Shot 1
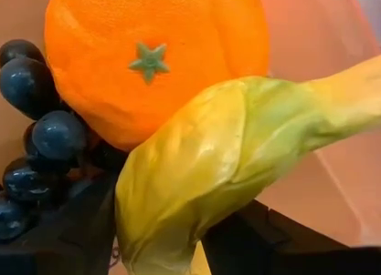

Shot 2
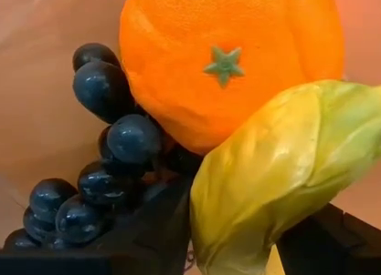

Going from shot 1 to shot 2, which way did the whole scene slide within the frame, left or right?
Right
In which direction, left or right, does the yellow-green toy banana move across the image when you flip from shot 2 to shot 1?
Left
